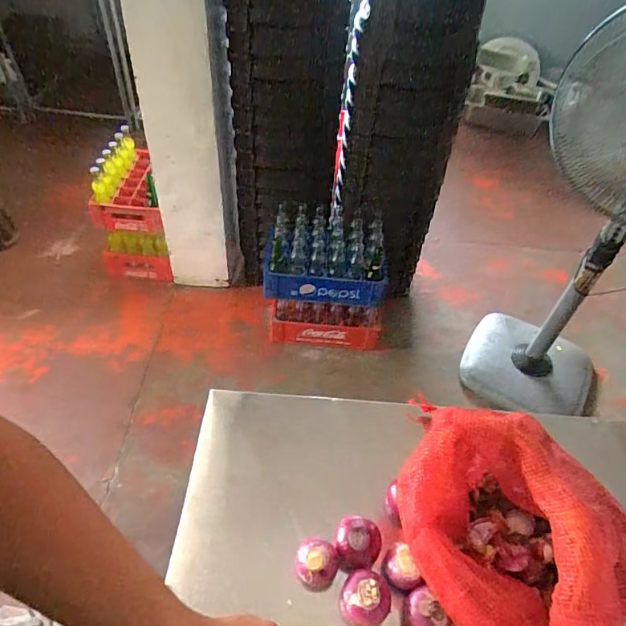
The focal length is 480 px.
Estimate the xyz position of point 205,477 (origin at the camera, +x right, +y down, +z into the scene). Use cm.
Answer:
(-13.2, 20.2, 58.7)

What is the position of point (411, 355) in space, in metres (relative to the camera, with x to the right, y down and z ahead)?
(0.357, 0.153, 1.729)

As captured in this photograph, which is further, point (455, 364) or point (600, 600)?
point (455, 364)

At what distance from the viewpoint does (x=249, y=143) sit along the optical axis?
5.208ft

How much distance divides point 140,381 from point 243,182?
0.808 m

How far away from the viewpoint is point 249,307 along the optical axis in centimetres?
178.5

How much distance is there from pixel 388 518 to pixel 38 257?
1885 millimetres

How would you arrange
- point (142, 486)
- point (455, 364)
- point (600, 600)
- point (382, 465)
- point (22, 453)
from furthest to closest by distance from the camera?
point (455, 364) > point (142, 486) > point (382, 465) > point (600, 600) > point (22, 453)

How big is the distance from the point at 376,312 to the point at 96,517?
1.317 m

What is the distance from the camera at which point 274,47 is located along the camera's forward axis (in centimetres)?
112.7

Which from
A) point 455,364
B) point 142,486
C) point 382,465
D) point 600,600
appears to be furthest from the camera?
point 455,364

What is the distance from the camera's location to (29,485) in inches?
13.67

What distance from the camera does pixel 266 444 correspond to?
62.1 cm

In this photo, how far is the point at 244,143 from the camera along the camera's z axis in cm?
160.4

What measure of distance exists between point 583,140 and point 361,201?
4.532ft

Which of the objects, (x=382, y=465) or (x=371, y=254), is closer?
(x=382, y=465)

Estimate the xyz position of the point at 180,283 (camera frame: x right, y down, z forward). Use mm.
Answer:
(-528, -116, 1895)

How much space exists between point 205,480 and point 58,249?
5.466ft

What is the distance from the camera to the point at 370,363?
5.639ft

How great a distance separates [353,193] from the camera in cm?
155.8

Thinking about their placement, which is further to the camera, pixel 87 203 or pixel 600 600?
pixel 87 203

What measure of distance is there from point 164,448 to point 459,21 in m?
1.350

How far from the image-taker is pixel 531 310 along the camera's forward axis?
6.309ft
